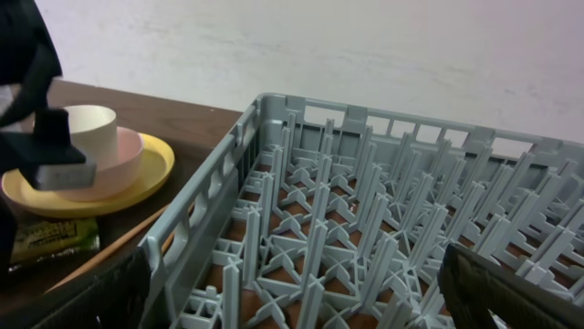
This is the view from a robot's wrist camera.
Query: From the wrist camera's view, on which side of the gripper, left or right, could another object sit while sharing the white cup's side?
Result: left
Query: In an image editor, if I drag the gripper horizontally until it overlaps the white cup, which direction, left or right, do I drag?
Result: left
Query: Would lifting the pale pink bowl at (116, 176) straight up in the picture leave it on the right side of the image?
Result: no
